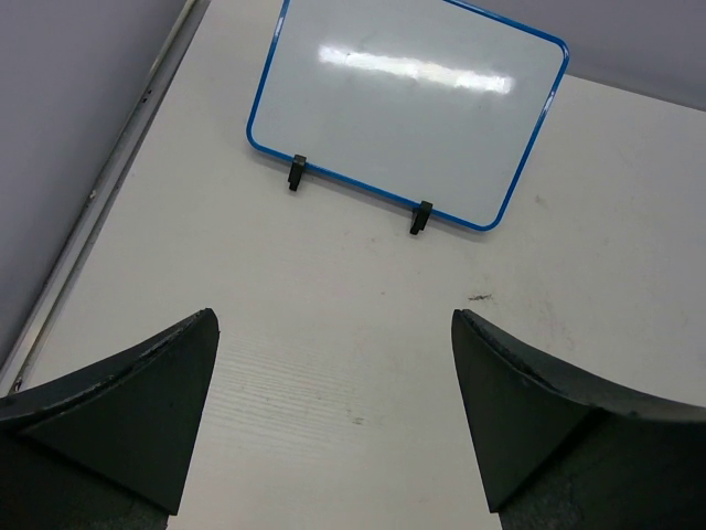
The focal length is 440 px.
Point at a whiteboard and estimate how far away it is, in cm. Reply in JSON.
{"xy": [415, 102], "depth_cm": 46.2}
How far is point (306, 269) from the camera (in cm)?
46.0
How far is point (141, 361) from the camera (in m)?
0.10
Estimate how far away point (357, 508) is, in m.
0.37
